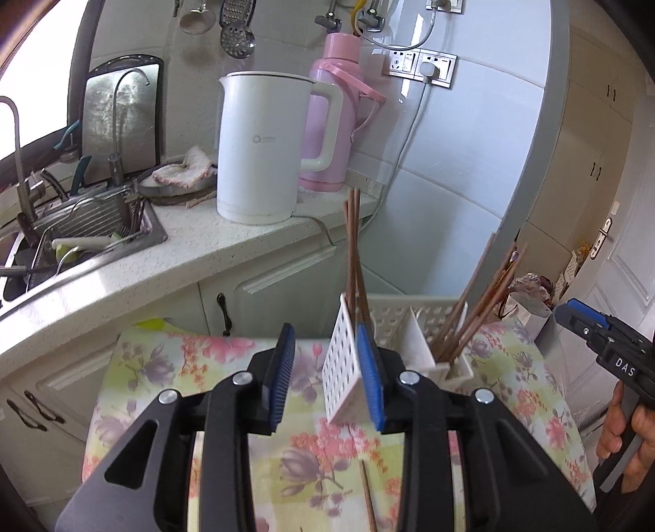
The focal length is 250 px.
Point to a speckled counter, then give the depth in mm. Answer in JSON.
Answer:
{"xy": [196, 254], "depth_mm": 324}

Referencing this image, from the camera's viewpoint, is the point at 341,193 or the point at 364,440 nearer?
the point at 364,440

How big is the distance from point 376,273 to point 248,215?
42.9 centimetres

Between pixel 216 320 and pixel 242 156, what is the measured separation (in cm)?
30.8

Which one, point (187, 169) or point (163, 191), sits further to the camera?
point (187, 169)

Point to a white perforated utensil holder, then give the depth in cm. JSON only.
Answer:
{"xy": [342, 360], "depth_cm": 22.3}

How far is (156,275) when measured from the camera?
27.7cm

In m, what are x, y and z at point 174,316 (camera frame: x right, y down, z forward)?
(-0.254, 0.078, 0.363)

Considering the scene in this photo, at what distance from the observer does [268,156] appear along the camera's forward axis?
13.74 inches

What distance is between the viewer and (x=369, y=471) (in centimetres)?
22.0

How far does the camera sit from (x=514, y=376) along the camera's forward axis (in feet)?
1.147

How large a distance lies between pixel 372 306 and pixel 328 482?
0.208 meters

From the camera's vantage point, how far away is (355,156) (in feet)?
2.023

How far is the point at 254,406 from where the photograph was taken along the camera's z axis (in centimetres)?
6.8

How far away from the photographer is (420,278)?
0.620 metres

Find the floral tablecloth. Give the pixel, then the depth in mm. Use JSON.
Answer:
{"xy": [204, 360], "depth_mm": 298}

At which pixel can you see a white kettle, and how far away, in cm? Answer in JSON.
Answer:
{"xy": [262, 147], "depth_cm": 33.6}

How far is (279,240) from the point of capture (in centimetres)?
42.8

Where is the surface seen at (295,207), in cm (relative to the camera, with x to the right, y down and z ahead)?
(-5.7, -11.6, 46.1)

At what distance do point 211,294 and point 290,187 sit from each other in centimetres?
23.3

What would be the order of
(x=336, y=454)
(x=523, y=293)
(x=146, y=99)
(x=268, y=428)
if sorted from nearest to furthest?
(x=268, y=428), (x=336, y=454), (x=146, y=99), (x=523, y=293)

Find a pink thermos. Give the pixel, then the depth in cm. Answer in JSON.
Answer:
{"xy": [348, 121], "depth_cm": 49.5}

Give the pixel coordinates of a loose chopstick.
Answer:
(368, 499)
